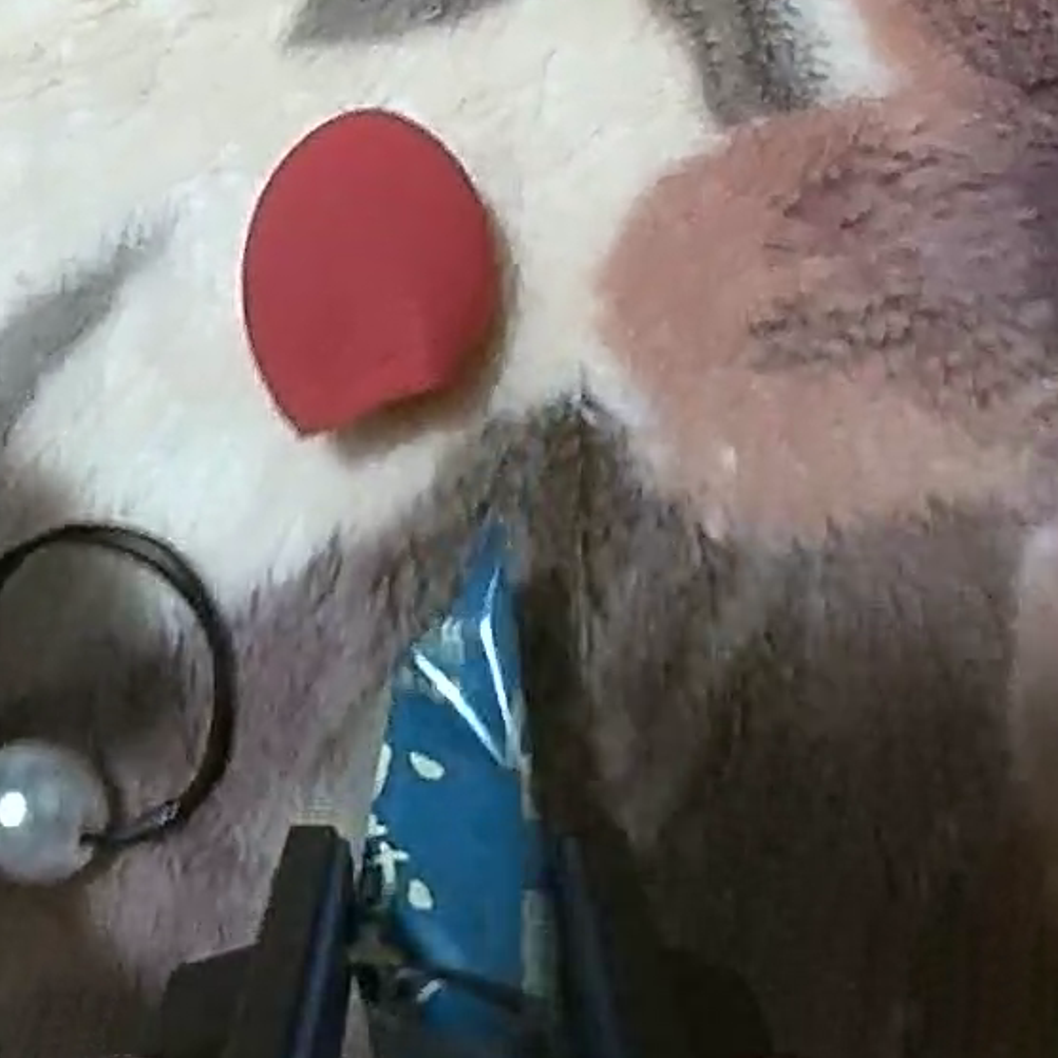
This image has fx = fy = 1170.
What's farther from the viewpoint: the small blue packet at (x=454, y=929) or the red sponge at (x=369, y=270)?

the red sponge

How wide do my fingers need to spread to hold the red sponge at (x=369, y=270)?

4 centimetres

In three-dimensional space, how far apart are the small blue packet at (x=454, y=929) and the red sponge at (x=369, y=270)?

9 centimetres

